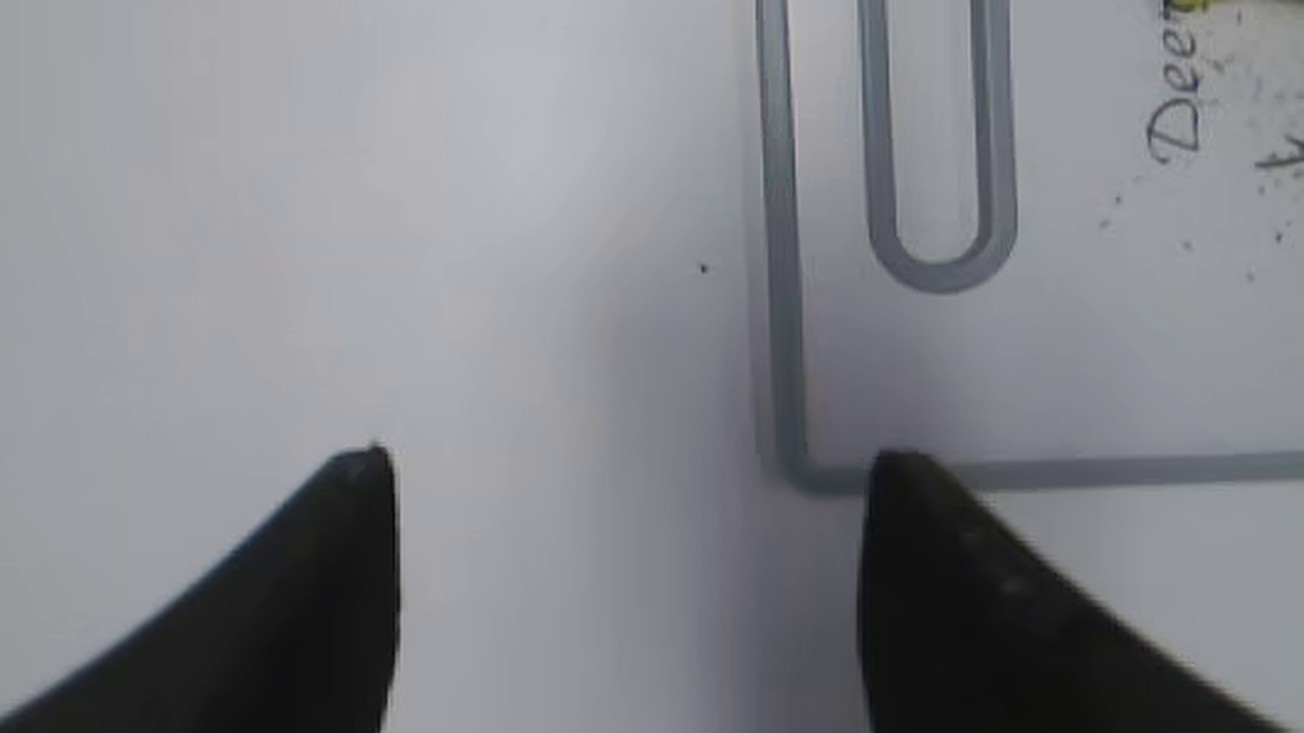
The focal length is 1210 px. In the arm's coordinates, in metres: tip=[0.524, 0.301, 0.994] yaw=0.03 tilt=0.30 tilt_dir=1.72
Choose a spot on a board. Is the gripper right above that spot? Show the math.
Board: at (1164, 329)
Spot straight below the gripper: (646, 283)
Gap right in the picture ≈ 0.142 m
Gap up in the picture ≈ -0.009 m
Picture right, in the arm's axes = (cos(yaw), sin(yaw)) = (cos(0.03), sin(0.03)) = (1.000, 0.030)
Picture up, in the arm's axes = (-sin(yaw), cos(yaw)) = (-0.030, 1.000)
Move = gap right * picture right + gap up * picture up = 0.142 * (1.000, 0.030) + (-0.009) * (-0.030, 1.000) = (0.142, -0.005) m
Target = tip + move = (0.524, 0.301) + (0.142, -0.005) = (0.666, 0.296) m
Length of the move = sqrt(0.142^2 + (-0.005)^2) = 0.142 m
Lined up (within 0.02 m)? 0.142 >= 0.02, so no
